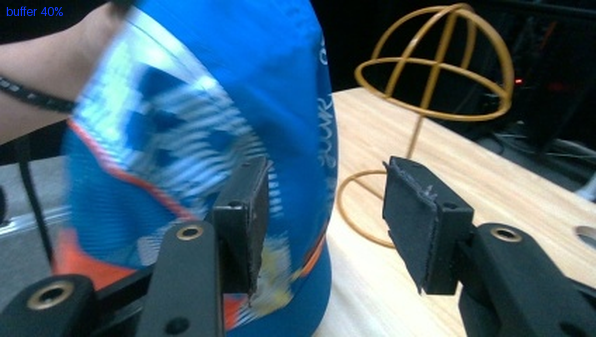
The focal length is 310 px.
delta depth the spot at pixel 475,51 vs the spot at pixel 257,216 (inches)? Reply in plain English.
The additional distance from the camera to the spot at pixel 475,51, beyond the spot at pixel 257,216, is 50.3 in.

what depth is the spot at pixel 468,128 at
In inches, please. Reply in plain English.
Seen from the camera, the spot at pixel 468,128 lies at a depth of 67.3 in.

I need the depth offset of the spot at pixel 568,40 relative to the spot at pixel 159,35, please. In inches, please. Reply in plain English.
In this image, the spot at pixel 568,40 is behind the spot at pixel 159,35 by roughly 53.8 in.

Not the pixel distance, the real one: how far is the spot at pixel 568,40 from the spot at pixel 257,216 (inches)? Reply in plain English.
The vector from the spot at pixel 568,40 to the spot at pixel 257,216 has a length of 80.5 in.

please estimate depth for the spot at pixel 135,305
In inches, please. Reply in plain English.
The camera is separated from the spot at pixel 135,305 by 2.6 in.

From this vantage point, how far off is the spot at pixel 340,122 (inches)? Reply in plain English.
Relative to the camera, the spot at pixel 340,122 sits at a depth of 25.0 in.

